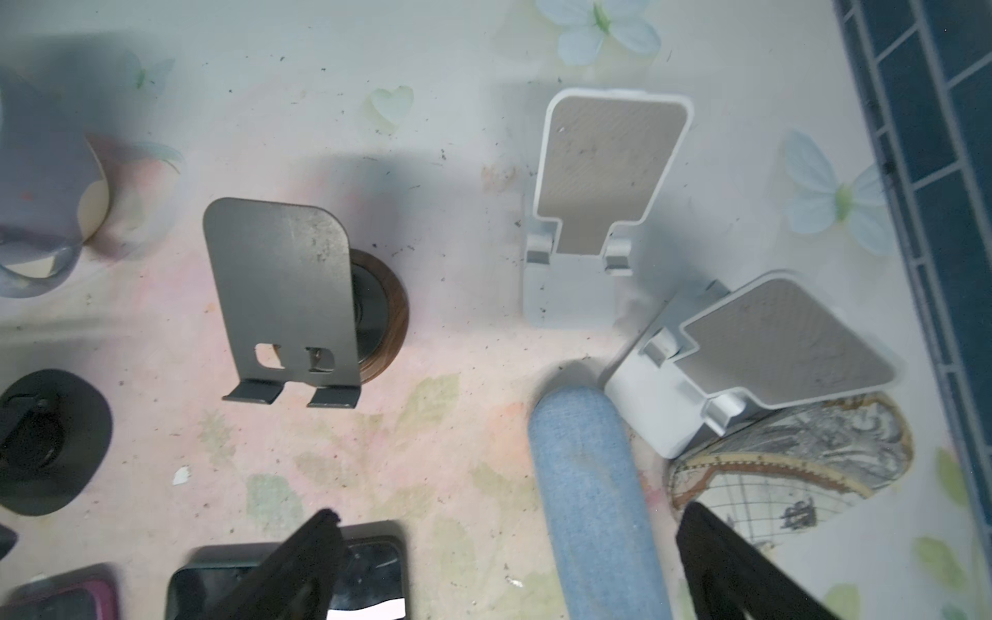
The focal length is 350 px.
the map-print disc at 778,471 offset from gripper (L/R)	17 cm right.
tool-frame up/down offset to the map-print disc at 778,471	8 cm down.
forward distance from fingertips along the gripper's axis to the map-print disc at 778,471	9 cm.
